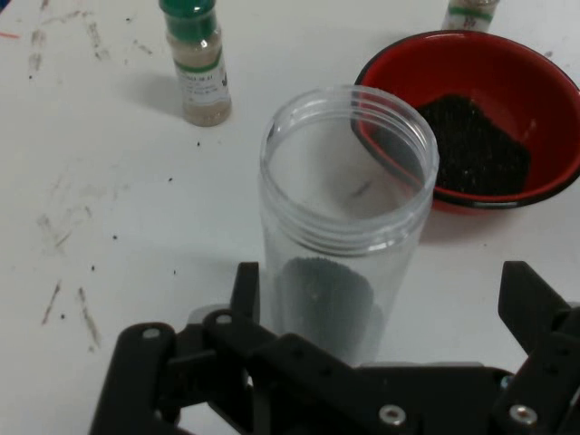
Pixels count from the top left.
### Is point x=336, y=126 set back farther from the camera than point x=14, y=201? Return a boolean.
false

### nearer the camera? point x=38, y=284 or the jar at x=344, y=227
the jar at x=344, y=227

### Can you tell how far point x=501, y=50 is from the camera in centimetres?
39.5cm

### Work out how far point x=385, y=116 is from the camera's viewpoint. Give it in centimetres.
19.3cm

### Judging from the image, how far is point x=130, y=314 from the jar at x=344, y=227 in centimetres?
21.6cm

